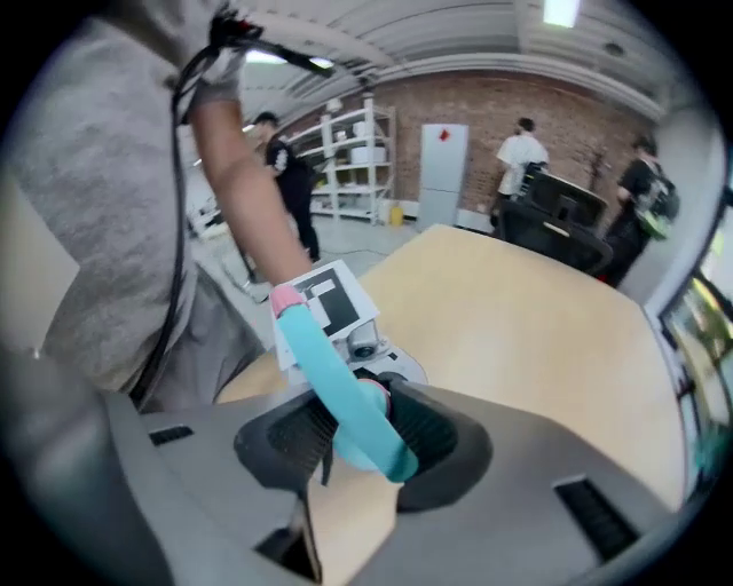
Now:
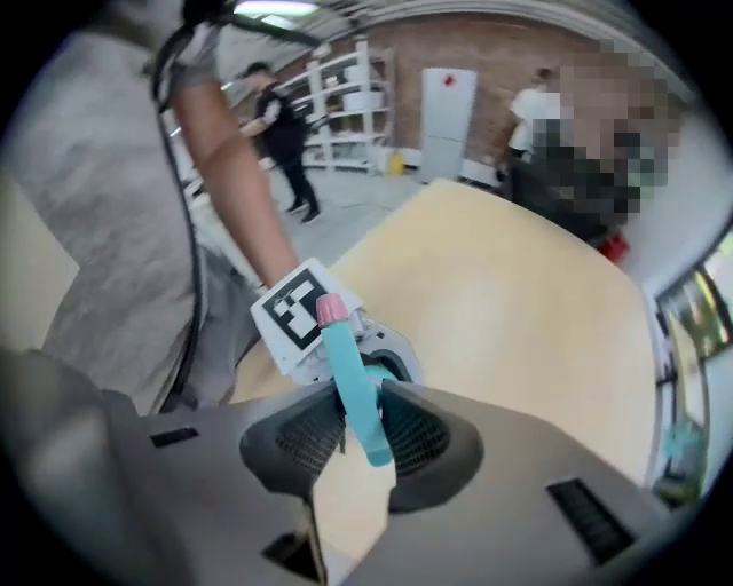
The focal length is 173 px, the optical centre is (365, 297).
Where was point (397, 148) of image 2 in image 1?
[398, 200]
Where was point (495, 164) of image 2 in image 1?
[488, 211]
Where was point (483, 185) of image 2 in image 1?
[478, 231]
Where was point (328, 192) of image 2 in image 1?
[333, 239]
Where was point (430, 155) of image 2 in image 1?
[427, 206]
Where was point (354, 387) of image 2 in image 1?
moved
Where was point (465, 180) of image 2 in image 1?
[461, 227]
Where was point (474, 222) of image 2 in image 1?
[473, 260]
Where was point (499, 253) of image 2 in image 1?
[501, 288]
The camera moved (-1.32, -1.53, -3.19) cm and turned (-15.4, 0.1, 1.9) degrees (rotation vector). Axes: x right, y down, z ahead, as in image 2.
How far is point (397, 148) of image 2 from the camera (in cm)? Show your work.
Same point in image 1: (398, 200)
Lens distortion: too large to triangulate
Estimated depth ≈ 243.4 cm
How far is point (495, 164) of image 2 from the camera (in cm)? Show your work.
Same point in image 1: (488, 211)
Lens distortion: too large to triangulate
Estimated depth ≈ 174.3 cm
